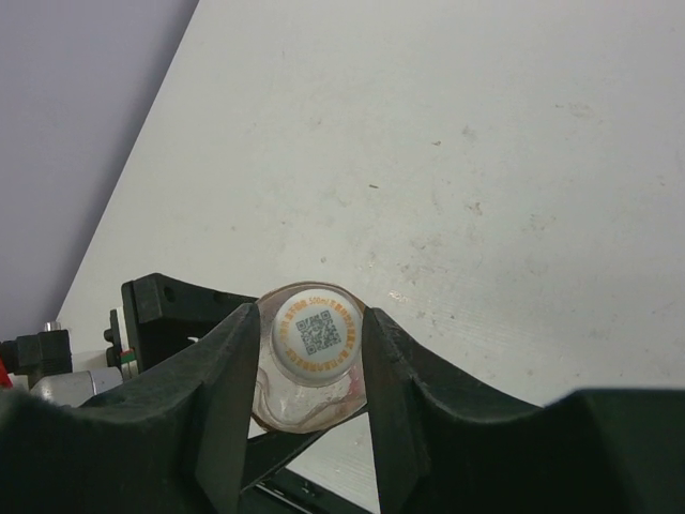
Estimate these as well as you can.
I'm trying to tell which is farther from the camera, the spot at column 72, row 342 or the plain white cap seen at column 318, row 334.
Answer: the spot at column 72, row 342
